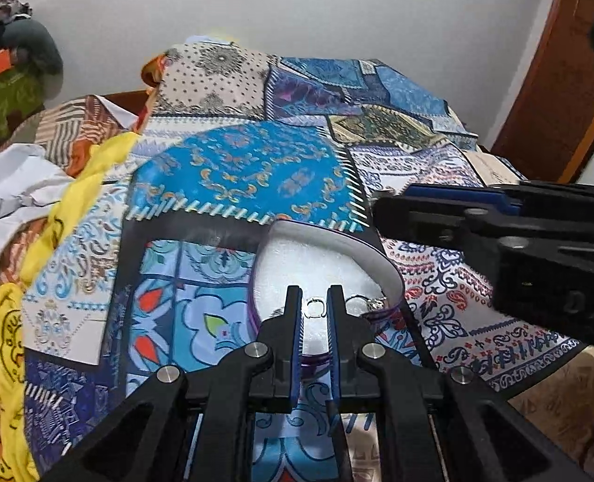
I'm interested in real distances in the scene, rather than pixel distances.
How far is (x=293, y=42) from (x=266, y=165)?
1.280 metres

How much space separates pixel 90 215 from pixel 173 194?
0.270 ft

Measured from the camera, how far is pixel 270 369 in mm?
77

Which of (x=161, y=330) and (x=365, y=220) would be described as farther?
(x=365, y=220)

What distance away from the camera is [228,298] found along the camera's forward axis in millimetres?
189

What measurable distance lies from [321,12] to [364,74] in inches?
28.77

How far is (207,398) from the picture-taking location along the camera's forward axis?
2.60 inches

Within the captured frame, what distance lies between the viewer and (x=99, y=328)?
17.2cm

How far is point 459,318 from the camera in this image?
159 millimetres

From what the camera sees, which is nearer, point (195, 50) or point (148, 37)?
point (195, 50)

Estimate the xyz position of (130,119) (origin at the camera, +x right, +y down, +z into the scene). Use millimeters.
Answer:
(-524, -362, 720)

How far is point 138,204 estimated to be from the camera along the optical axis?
21.7 cm

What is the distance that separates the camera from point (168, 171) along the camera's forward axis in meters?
0.235

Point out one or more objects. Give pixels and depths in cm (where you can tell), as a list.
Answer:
- small silver ring (314, 307)
- patchwork bedspread (241, 170): 27.4 cm

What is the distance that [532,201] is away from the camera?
3.88 inches

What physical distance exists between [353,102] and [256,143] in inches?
16.34

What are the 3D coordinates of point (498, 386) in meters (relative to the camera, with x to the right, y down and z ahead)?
(0.107, 0.082, 0.113)

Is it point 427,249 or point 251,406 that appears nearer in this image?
point 251,406
